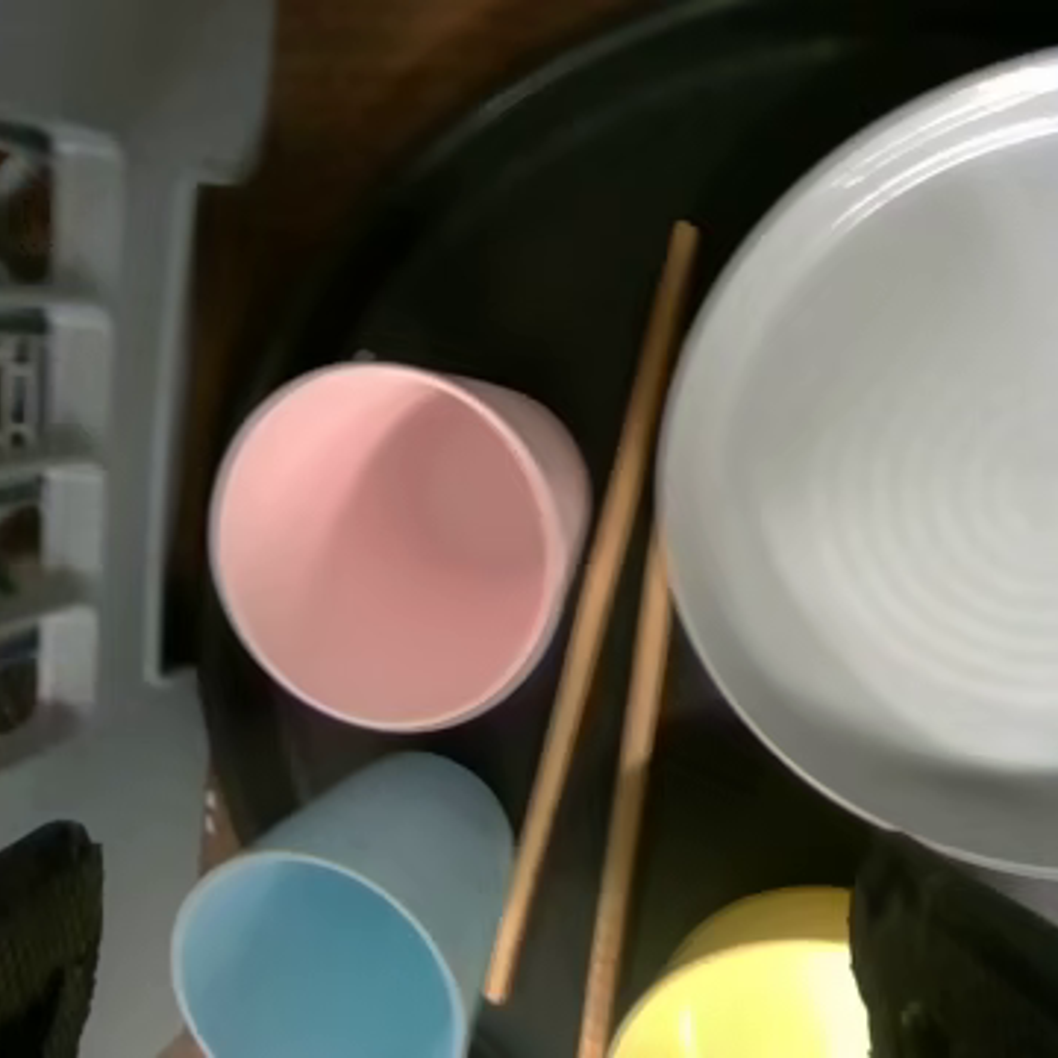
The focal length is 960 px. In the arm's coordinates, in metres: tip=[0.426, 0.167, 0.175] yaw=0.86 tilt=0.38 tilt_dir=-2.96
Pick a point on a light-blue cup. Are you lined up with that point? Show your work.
Light-blue cup: pixel (333, 930)
Going straight down, the gripper lands at: (662, 548)
Error right in the picture: about -0.081 m
Error up in the picture: about -0.107 m
Picture right, in the arm's axes = (cos(yaw), sin(yaw)) = (cos(0.86), sin(0.86)) = (0.652, 0.758)
Picture up, in the arm's axes = (-sin(yaw), cos(yaw)) = (-0.758, 0.652)
Move = error right * picture right + error up * picture up = -0.081 * (0.652, 0.758) + (-0.107) * (-0.758, 0.652) = (0.028, -0.131) m
Goal = tip + move = (0.426, 0.167) + (0.028, -0.131) = (0.454, 0.036) m
Length of the move = sqrt(0.028^2 + (-0.131)^2) = 0.134 m
Lined up (within 0.02 m)? 0.134 >= 0.02, so no
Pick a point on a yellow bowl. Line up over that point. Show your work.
Yellow bowl: pixel (750, 997)
Going straight down, the gripper lands at: (662, 548)
Error right in the picture: about 0.029 m
Error up in the picture: about -0.137 m
Picture right, in the arm's axes = (cos(yaw), sin(yaw)) = (cos(0.86), sin(0.86)) = (0.652, 0.758)
Picture up, in the arm's axes = (-sin(yaw), cos(yaw)) = (-0.758, 0.652)
Move = error right * picture right + error up * picture up = 0.029 * (0.652, 0.758) + (-0.137) * (-0.758, 0.652) = (0.123, -0.067) m
Goal = tip + move = (0.426, 0.167) + (0.123, -0.067) = (0.549, 0.100) m
Length of the move = sqrt(0.123^2 + (-0.067)^2) = 0.140 m
Lined up before moving (within 0.02 m)? 0.140 >= 0.02, so no
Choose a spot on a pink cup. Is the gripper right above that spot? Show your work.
Pink cup: pixel (404, 480)
Going straight down, the gripper lands at: (662, 548)
Error right in the picture: about -0.072 m
Error up in the picture: about 0.013 m
Picture right, in the arm's axes = (cos(yaw), sin(yaw)) = (cos(0.86), sin(0.86)) = (0.652, 0.758)
Picture up, in the arm's axes = (-sin(yaw), cos(yaw)) = (-0.758, 0.652)
Move = error right * picture right + error up * picture up = -0.072 * (0.652, 0.758) + 0.013 * (-0.758, 0.652) = (-0.057, -0.046) m
Goal = tip + move = (0.426, 0.167) + (-0.057, -0.046) = (0.369, 0.121) m
Length of the move = sqrt((-0.057)^2 + (-0.046)^2) = 0.073 m
Lined up (within 0.02 m)? 0.073 >= 0.02, so no
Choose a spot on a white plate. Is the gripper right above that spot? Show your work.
White plate: pixel (1044, 439)
Going straight down, the gripper lands at: (662, 548)
Error right in the picture: about 0.088 m
Error up in the picture: about 0.030 m
Picture right, in the arm's axes = (cos(yaw), sin(yaw)) = (cos(0.86), sin(0.86)) = (0.652, 0.758)
Picture up, in the arm's axes = (-sin(yaw), cos(yaw)) = (-0.758, 0.652)
Move = error right * picture right + error up * picture up = 0.088 * (0.652, 0.758) + 0.030 * (-0.758, 0.652) = (0.035, 0.086) m
Goal = tip + move = (0.426, 0.167) + (0.035, 0.086) = (0.461, 0.253) m
Length of the move = sqrt(0.035^2 + 0.086^2) = 0.093 m
Lined up (within 0.02 m)? 0.093 >= 0.02, so no
